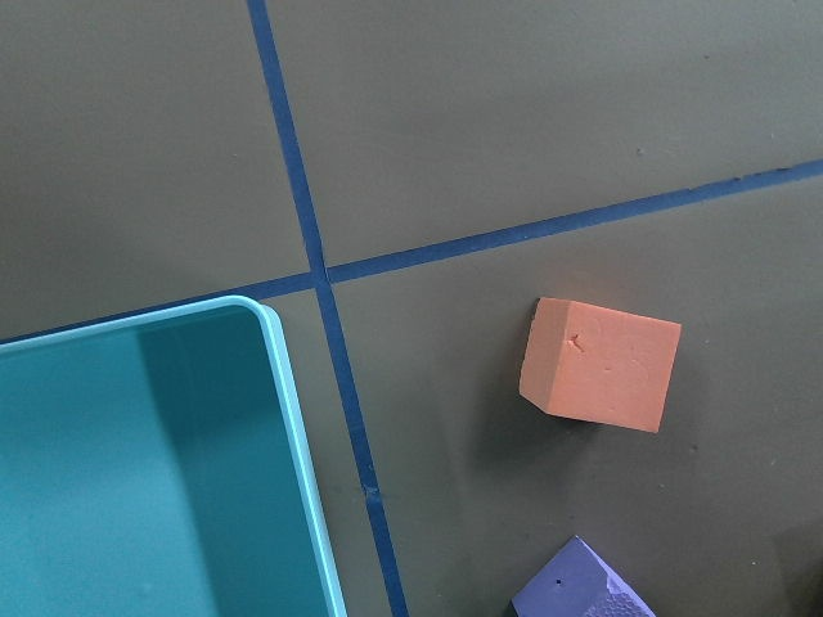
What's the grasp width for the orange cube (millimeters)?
82
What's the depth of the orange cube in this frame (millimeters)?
312
